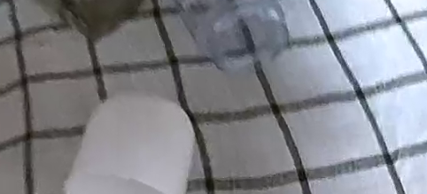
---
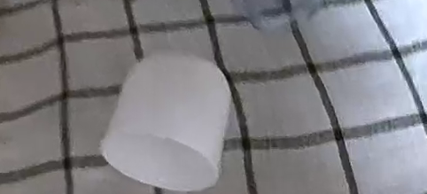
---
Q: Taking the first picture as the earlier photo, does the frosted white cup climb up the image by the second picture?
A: yes
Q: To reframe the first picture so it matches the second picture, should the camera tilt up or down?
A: down
